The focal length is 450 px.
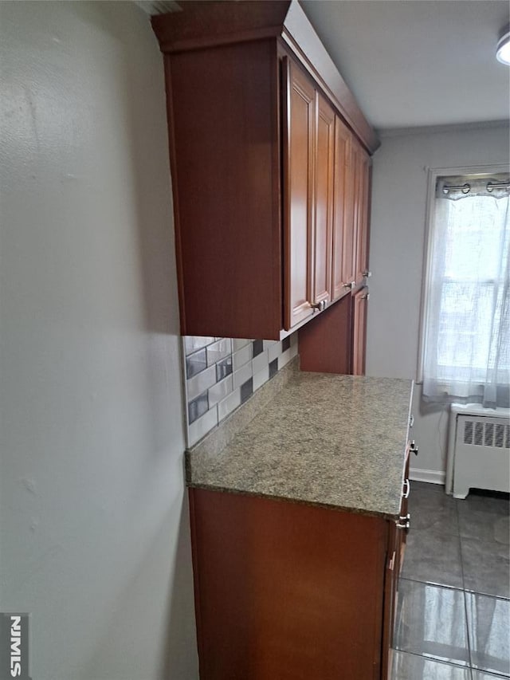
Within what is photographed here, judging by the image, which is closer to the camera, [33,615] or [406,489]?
[33,615]

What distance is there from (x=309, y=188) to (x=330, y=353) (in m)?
1.32

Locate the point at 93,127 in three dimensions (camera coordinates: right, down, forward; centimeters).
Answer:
(-33, -43, 91)

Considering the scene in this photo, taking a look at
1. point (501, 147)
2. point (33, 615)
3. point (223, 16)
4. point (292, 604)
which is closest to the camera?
point (33, 615)

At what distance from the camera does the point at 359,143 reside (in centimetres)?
234

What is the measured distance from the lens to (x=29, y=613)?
2.61ft

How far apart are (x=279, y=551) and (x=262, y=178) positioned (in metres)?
1.08

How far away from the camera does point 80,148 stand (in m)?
0.88

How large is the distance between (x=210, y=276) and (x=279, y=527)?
78 centimetres

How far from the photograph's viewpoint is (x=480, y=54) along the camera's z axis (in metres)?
1.58

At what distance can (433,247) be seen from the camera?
114 inches

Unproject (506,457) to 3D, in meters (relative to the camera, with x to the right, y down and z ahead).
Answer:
(1.62, 0.76, 2.87)

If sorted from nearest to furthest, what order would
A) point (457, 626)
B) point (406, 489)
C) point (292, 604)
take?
point (292, 604)
point (406, 489)
point (457, 626)

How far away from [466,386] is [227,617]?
2.22 m

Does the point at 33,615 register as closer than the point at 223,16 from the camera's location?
Yes

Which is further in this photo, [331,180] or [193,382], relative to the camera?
[331,180]

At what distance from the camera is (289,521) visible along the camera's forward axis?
1.33 metres

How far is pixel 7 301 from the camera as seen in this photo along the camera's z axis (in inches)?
28.6

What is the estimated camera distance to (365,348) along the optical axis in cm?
314

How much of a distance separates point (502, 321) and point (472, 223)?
646 millimetres

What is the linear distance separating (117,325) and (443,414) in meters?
2.69

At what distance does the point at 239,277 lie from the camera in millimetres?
1223

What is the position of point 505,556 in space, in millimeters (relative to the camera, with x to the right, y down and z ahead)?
(1369, 1180, 2432)
